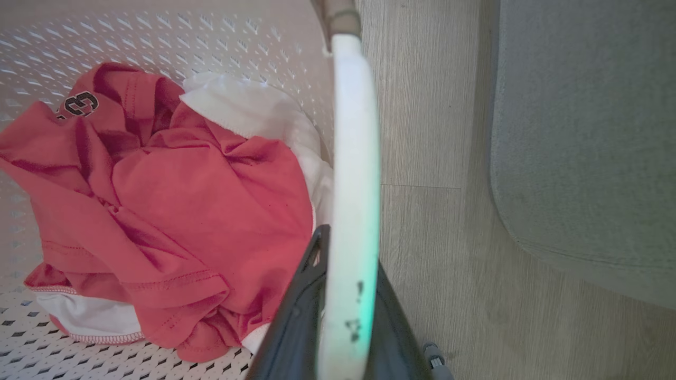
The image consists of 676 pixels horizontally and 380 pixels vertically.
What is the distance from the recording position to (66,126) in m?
0.176

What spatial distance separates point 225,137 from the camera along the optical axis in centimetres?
19.8

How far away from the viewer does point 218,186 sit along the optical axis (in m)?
0.181

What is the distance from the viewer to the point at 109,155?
0.616 feet

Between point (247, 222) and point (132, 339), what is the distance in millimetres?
127

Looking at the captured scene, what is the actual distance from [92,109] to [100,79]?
0.94 inches

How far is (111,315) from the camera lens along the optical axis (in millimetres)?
188

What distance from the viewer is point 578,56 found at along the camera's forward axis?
0.140m

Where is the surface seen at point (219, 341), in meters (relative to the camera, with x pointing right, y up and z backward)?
(-0.085, -0.111, -0.186)

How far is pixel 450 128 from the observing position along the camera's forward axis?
368 mm

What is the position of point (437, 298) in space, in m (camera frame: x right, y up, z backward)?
(0.139, -0.154, -0.357)

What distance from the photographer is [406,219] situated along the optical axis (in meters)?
0.367

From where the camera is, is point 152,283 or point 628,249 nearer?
point 628,249

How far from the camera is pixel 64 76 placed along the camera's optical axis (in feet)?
0.631

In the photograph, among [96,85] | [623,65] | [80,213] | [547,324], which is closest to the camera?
[623,65]

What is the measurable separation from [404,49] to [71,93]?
383mm

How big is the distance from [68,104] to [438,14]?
0.446 m

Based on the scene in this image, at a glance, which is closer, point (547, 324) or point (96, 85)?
point (96, 85)

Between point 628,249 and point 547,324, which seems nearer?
point 628,249

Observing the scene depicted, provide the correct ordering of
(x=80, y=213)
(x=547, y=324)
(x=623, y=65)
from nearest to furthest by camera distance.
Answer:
(x=623, y=65) < (x=80, y=213) < (x=547, y=324)

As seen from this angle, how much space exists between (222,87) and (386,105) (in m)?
0.252

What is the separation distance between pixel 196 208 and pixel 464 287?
35.0 cm

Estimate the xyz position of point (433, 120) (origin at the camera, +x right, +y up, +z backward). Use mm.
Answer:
(139, 98, -372)
